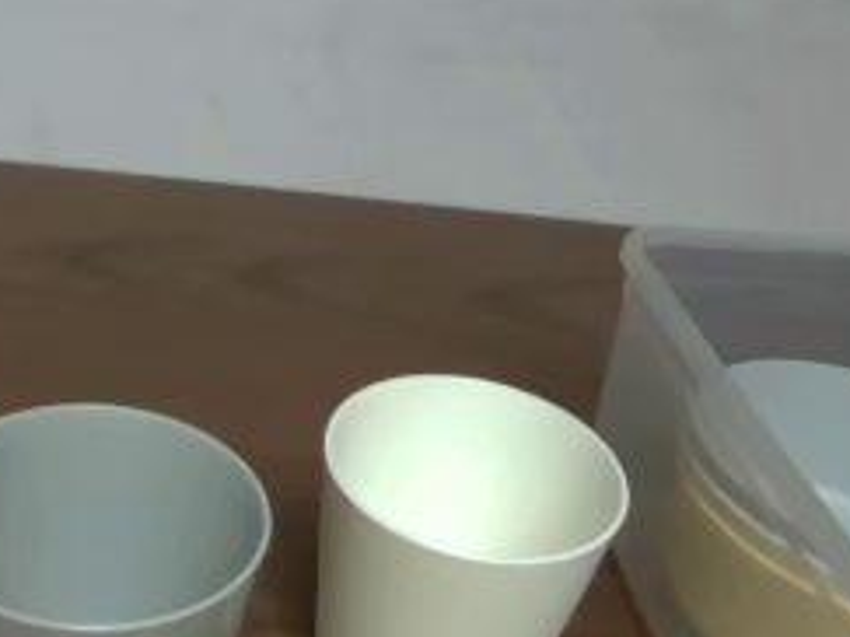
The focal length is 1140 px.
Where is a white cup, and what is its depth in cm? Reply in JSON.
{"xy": [473, 481], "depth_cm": 32.1}
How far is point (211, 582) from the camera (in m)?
0.28
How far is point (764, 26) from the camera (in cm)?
56.6
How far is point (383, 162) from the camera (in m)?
0.60
